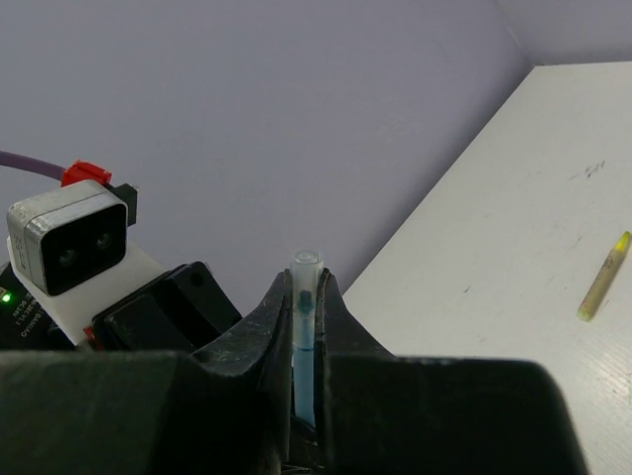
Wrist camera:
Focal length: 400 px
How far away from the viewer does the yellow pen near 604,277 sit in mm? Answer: around 397 millimeters
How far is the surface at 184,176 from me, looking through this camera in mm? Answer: around 622 millimeters
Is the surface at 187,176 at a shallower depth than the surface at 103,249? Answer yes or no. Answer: no
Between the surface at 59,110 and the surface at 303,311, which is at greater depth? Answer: the surface at 59,110
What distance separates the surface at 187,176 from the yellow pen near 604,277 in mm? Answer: around 562 millimeters
